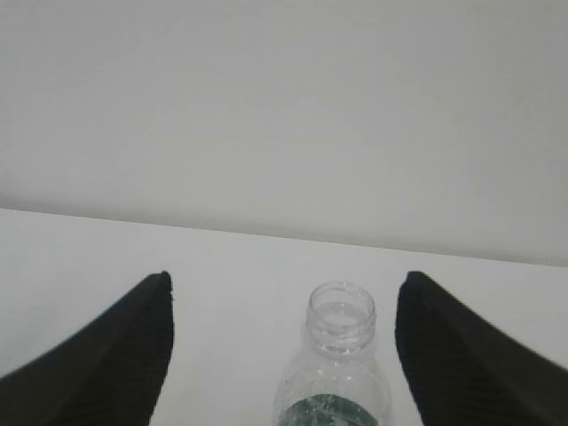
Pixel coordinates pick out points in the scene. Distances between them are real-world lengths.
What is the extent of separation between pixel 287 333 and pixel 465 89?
0.287m

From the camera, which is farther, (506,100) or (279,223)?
(279,223)

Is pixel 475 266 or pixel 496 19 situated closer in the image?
pixel 496 19

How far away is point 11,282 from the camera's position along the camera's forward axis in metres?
0.480

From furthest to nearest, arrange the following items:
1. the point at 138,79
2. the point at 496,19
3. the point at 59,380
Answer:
the point at 138,79
the point at 496,19
the point at 59,380

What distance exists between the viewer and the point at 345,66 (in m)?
0.431

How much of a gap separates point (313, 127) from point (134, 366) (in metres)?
0.403

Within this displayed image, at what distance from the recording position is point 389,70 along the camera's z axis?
42.6 centimetres

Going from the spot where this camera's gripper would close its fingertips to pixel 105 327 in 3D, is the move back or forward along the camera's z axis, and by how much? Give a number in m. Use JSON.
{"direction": "back", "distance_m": 0.032}

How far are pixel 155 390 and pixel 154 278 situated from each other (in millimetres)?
27

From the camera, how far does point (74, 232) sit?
56.8 cm

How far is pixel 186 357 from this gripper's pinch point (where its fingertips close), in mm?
299

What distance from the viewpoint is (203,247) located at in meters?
0.532

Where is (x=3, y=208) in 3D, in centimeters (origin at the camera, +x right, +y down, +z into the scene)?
(-41.2, 1.6, 64.2)

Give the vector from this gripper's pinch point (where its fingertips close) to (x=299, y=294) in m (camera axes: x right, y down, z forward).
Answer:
(0.015, 0.076, 0.332)

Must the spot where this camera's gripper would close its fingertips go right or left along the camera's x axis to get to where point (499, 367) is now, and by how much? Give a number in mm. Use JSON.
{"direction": "right", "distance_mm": 37}

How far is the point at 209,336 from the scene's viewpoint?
0.404 metres

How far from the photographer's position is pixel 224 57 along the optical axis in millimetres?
450

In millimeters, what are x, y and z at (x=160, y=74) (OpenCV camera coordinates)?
(-136, -133, 474)

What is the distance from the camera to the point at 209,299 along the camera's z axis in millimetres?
448

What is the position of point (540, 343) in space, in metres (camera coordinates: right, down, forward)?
(0.225, 0.130, 0.388)

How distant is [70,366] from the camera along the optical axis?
0.075m

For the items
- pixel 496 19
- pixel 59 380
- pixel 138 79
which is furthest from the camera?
pixel 138 79

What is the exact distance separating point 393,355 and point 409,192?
189mm

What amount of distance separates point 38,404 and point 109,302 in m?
0.418

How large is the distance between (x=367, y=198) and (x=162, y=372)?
16.57 inches

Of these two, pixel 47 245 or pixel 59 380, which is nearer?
pixel 59 380
